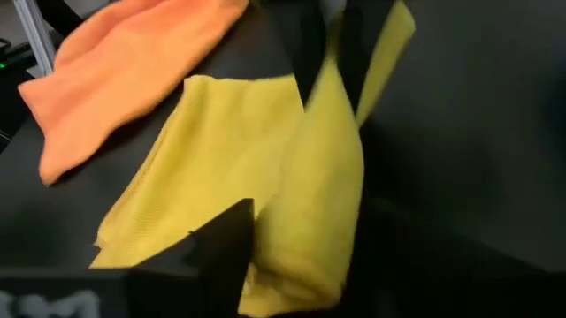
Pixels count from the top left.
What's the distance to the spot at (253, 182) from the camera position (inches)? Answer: About 7.0 in from the camera.
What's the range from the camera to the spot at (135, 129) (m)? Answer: Its depth is about 0.276 m.
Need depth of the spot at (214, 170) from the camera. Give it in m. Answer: It's roughly 0.194 m from the lens.
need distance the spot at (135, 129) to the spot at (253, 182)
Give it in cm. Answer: 16.5 cm or so.
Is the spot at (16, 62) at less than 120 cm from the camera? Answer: yes
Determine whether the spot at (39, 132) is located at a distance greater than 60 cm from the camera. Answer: no
